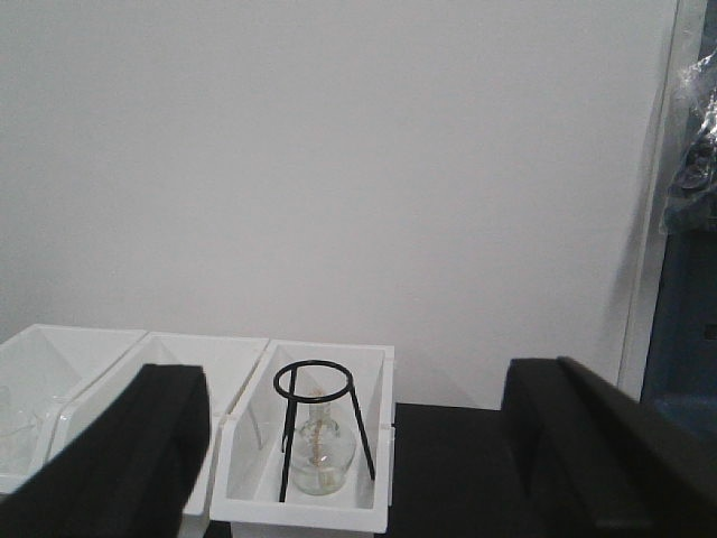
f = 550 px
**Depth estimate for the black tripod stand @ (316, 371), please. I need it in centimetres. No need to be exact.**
60 centimetres

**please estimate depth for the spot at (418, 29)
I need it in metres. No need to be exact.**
0.64 metres

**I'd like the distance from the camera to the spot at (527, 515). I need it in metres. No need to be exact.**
0.57 metres

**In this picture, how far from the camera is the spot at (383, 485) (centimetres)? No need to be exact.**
48 centimetres

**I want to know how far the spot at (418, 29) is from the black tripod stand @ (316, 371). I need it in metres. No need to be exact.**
0.40 metres

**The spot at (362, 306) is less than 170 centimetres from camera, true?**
yep

